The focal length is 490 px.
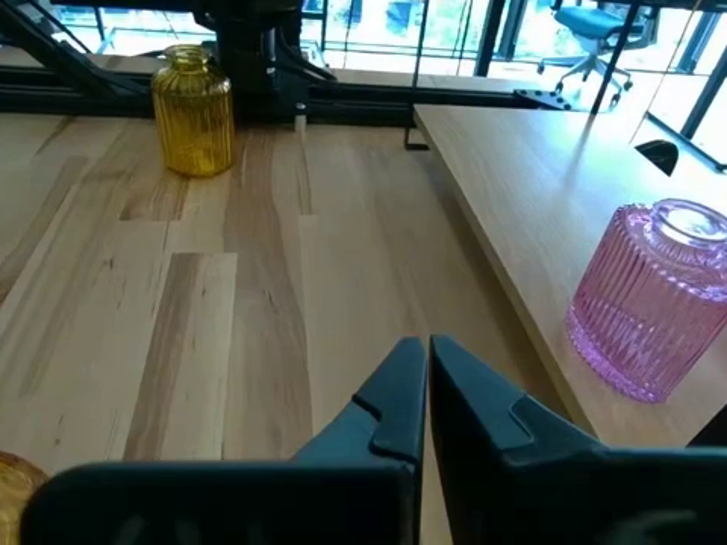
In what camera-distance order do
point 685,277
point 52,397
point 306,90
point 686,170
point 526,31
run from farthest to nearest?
point 526,31 > point 686,170 > point 306,90 > point 52,397 > point 685,277

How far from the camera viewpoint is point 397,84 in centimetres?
61.6

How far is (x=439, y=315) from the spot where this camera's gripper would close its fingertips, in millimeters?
215

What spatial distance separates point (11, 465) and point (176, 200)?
0.28 metres

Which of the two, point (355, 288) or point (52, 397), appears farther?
point (355, 288)

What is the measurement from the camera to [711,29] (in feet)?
9.86

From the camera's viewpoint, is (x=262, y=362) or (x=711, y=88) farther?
(x=711, y=88)

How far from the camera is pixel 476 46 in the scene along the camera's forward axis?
3013 millimetres

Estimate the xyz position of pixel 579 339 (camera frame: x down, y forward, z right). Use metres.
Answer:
(0.034, 0.246, 0.110)

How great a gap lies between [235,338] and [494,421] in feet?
0.80

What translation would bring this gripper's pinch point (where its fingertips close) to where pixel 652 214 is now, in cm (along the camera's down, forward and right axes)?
(-4.4, 10.1, 11.2)

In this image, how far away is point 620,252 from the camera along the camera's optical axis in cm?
21.7

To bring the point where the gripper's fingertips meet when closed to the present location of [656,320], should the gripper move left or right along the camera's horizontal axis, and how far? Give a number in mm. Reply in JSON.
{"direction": "right", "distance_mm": 110}

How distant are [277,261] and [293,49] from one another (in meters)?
0.29

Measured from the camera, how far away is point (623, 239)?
0.706ft

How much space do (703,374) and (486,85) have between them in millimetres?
501

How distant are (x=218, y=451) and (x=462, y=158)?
288 mm

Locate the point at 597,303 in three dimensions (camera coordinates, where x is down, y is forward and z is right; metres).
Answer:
(0.015, 0.234, 0.114)

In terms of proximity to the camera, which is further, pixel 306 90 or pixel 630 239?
pixel 306 90

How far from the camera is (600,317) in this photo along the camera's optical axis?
0.762 ft

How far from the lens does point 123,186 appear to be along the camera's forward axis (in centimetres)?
40.1

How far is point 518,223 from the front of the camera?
13.18 inches

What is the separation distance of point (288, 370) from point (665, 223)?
7.84 inches

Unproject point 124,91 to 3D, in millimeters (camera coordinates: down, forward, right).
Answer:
(-179, 490, -235)

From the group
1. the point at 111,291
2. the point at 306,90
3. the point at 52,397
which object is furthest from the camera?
the point at 306,90

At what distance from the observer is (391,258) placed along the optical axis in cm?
36.3

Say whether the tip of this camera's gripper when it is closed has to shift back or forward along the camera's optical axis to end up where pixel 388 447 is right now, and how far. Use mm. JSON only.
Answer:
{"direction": "back", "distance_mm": 49}
